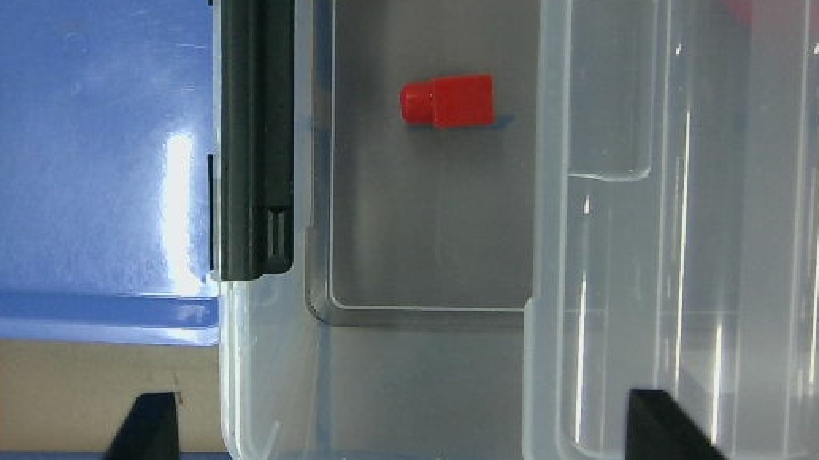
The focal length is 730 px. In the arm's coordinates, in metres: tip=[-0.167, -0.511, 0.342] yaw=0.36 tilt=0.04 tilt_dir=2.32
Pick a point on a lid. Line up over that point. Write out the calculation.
Lid: at (34, 16)
Going straight down, the gripper lands at: (375, 182)
Error right in the picture ≈ -0.229 m
Error up in the picture ≈ 0.114 m
Picture right, in the arm's axes = (cos(yaw), sin(yaw)) = (cos(0.36), sin(0.36)) = (0.936, 0.352)
Picture up, in the arm's axes = (-sin(yaw), cos(yaw)) = (-0.352, 0.936)
Move = error right × picture right + error up × picture up = -0.229 × (0.936, 0.352) + 0.114 × (-0.352, 0.936) = (-0.254, 0.026) m
Goal = tip + move = (-0.167, -0.511) + (-0.254, 0.026) = (-0.421, -0.485) m
Length of the move = √((-0.254)² + 0.026²) = 0.255 m
Already lined up (within 0.02 m)? 0.255 ≥ 0.02, so no
